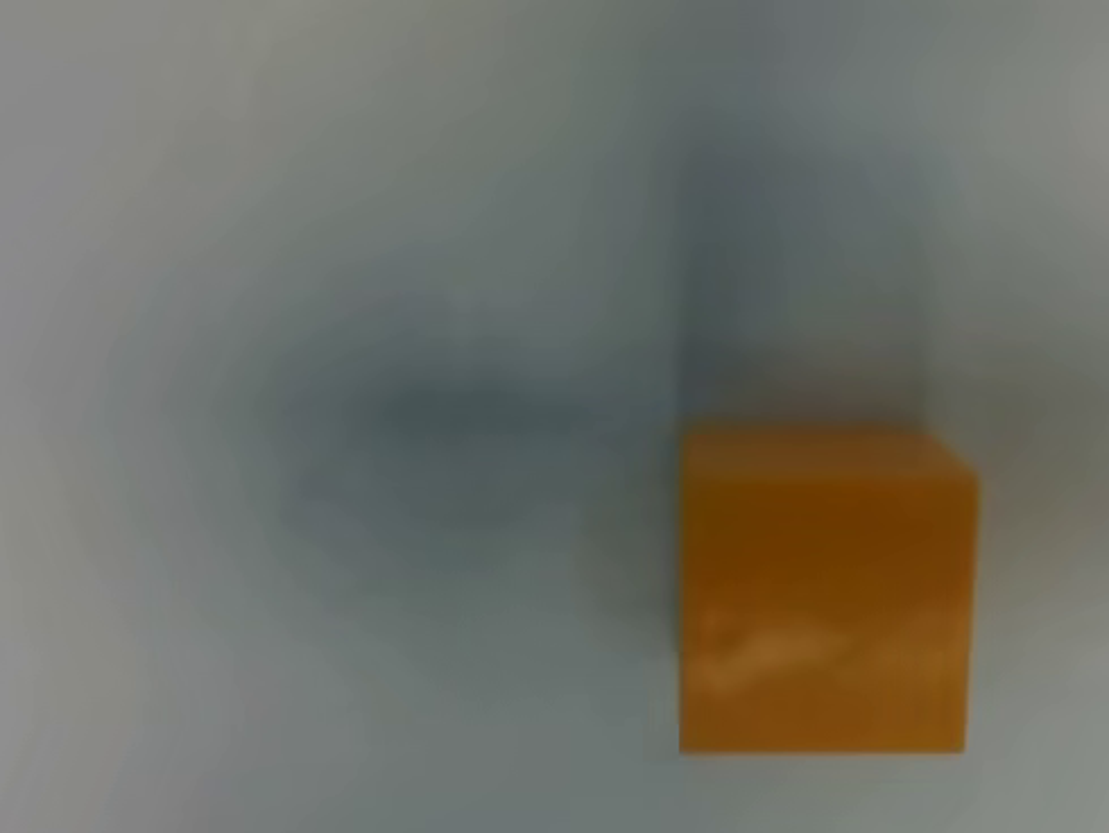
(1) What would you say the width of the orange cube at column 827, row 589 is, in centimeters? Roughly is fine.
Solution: 4 cm
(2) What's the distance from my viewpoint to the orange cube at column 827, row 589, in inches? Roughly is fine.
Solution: 7 in
